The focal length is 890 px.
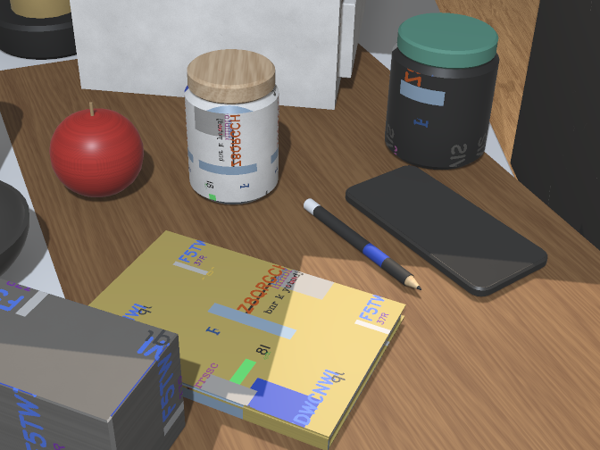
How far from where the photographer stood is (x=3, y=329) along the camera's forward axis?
18.02 inches

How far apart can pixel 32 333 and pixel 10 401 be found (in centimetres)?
3.9

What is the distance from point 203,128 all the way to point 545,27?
1.251 metres

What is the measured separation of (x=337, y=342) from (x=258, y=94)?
7.61 inches

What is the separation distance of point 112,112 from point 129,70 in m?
0.155

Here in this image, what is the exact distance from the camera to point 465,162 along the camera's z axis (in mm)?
723

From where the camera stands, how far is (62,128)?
2.149 feet

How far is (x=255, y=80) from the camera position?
62.7 cm

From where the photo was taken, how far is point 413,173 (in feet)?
2.318

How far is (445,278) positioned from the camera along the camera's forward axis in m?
0.613

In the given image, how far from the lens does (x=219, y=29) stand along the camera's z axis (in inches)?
30.66

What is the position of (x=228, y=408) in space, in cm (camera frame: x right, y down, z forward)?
(-4.1, 10.4, 50.5)

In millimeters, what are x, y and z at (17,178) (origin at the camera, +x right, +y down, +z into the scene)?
(-222, -37, 705)

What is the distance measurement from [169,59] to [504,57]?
1.781m

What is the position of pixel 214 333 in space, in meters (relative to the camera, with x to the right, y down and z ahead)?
(-0.052, 0.066, 0.547)

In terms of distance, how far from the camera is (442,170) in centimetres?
72.8

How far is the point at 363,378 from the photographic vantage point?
1.733ft

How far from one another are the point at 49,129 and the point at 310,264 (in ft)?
0.945
